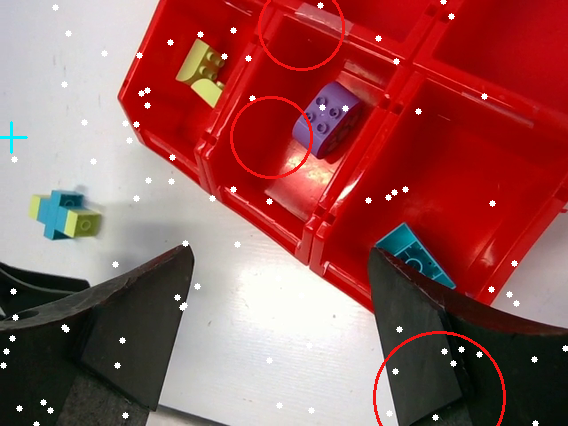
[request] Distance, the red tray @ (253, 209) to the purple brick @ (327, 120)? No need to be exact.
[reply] 10 centimeters
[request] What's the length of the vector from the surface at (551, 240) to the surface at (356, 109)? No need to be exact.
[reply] 18 centimeters
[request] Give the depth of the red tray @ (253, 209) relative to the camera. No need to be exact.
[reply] 32 centimeters
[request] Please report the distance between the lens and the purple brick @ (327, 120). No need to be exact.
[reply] 29 centimeters
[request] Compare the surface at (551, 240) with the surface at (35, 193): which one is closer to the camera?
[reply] the surface at (551, 240)
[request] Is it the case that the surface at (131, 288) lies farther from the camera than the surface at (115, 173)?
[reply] no
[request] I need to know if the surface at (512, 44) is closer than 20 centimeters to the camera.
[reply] no
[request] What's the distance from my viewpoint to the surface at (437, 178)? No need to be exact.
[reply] 30 centimeters
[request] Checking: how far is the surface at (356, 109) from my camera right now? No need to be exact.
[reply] 30 centimeters
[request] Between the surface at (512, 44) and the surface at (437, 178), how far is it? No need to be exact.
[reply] 12 centimeters
